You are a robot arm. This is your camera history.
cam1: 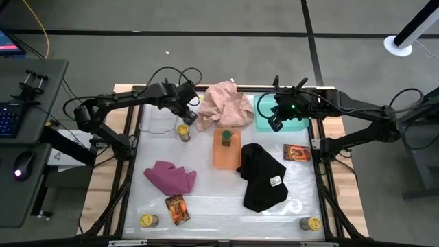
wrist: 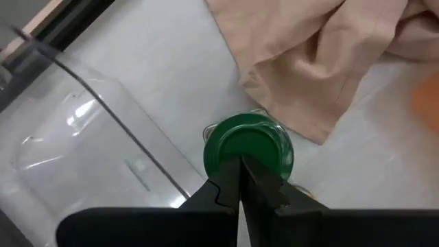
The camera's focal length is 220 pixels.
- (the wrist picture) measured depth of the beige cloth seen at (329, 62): 169 millimetres
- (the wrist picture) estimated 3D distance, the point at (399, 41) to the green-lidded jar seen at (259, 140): 168 millimetres
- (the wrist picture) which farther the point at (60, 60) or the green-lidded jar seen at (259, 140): the point at (60, 60)
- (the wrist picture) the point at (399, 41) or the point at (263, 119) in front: the point at (263, 119)
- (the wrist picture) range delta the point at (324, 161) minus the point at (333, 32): 41 millimetres
